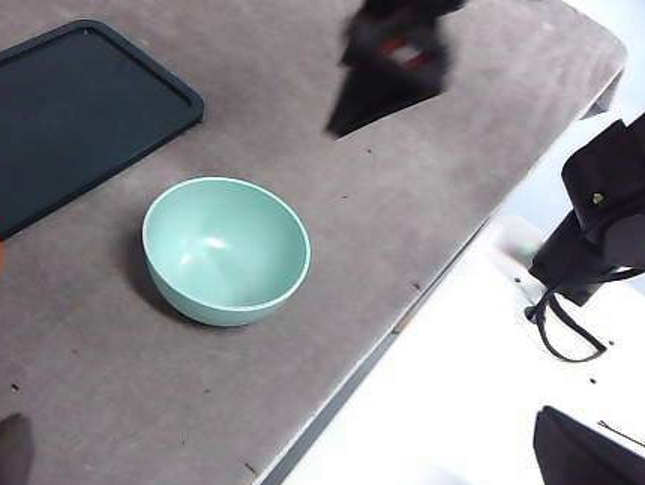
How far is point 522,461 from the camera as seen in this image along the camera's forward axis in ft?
1.647

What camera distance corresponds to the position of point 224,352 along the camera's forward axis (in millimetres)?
487

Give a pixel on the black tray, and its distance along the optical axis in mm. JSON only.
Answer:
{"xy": [33, 122], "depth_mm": 567}

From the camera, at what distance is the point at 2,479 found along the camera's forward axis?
0.107m

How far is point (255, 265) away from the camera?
52.8 centimetres

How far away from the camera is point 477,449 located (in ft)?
1.631

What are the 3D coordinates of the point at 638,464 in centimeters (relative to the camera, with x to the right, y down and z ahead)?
(4.5, 3.2, 9.9)

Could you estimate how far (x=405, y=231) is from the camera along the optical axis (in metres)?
0.621

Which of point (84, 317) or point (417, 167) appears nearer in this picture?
point (84, 317)

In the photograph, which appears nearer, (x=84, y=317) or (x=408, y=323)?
(x=84, y=317)

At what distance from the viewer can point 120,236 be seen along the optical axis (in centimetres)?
52.5

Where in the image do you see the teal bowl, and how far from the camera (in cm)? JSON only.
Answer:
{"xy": [225, 248], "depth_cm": 53.5}

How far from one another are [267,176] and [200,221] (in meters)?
0.107

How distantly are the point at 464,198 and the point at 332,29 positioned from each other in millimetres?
271

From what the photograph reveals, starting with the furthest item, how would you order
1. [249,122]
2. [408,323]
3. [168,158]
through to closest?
[249,122] → [168,158] → [408,323]

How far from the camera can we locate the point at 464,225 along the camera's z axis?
648 millimetres

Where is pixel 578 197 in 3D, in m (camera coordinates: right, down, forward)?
(0.200, -0.035, 0.549)

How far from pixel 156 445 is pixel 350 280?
21.3 cm

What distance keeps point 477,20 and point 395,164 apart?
338mm
